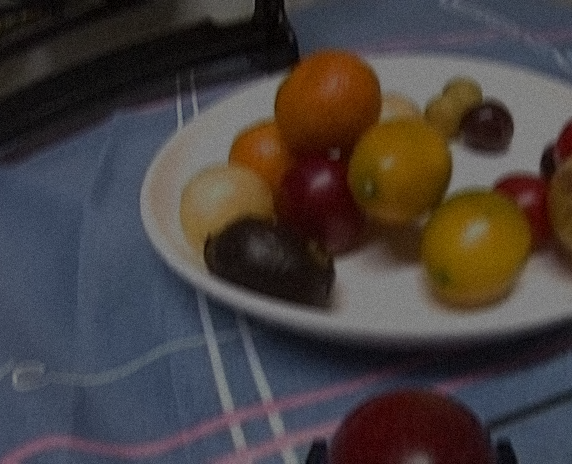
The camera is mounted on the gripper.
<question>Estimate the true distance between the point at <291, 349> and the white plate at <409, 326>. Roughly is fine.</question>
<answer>57 mm</answer>
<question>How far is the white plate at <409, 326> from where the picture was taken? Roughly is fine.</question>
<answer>127 mm</answer>
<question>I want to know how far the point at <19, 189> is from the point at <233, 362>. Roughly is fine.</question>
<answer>246 mm</answer>
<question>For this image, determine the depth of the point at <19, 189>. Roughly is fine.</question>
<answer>319 mm</answer>
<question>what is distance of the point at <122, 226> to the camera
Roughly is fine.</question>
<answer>248 mm</answer>
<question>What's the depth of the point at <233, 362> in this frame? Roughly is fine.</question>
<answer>170 mm</answer>
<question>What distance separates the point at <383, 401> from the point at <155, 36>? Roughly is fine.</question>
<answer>364 mm</answer>
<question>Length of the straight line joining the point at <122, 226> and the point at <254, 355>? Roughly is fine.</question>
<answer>117 mm</answer>
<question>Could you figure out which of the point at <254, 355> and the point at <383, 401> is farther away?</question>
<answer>the point at <254, 355></answer>
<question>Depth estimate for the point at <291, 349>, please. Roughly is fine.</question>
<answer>172 mm</answer>
